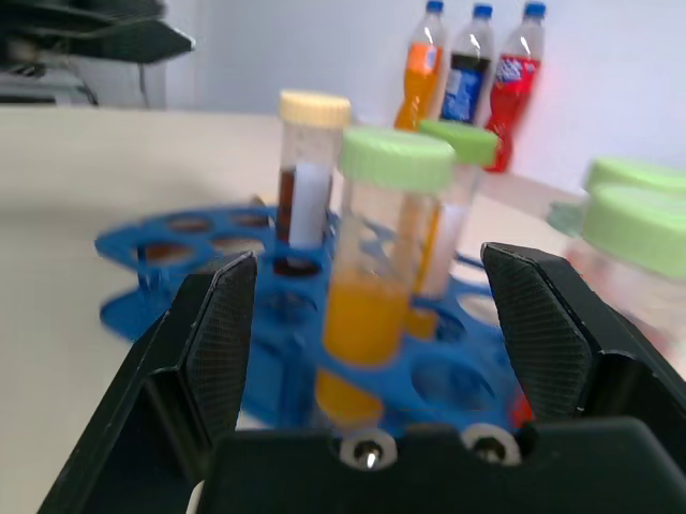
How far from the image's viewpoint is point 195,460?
0.225 ft

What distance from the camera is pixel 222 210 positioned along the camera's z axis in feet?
0.828

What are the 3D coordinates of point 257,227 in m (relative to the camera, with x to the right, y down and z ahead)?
(-0.047, -0.015, 0.237)

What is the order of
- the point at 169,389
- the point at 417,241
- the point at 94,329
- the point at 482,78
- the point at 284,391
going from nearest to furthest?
1. the point at 169,389
2. the point at 417,241
3. the point at 284,391
4. the point at 94,329
5. the point at 482,78

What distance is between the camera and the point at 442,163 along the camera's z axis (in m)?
0.109

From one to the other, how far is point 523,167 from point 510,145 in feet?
0.144

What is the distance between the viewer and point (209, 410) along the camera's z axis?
0.069 meters

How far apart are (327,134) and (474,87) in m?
0.591

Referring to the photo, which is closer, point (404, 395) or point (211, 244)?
point (404, 395)

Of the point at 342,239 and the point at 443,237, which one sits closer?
the point at 342,239

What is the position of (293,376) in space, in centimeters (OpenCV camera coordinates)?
(-1.7, 4.3, 15.1)

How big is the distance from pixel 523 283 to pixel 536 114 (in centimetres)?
67.7

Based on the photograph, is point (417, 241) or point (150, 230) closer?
point (417, 241)

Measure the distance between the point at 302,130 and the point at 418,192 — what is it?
0.096 m

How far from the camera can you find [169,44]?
0.717 feet

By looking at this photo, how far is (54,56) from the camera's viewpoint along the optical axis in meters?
0.207

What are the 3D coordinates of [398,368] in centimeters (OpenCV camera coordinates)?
(1.9, 3.8, 14.1)

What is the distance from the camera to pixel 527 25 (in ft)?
2.047

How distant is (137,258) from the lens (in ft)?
0.633

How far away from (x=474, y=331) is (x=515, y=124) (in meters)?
0.594

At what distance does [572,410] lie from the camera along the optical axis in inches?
2.63

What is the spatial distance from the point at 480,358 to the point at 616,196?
0.080 meters

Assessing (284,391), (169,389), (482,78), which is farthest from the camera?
(482,78)
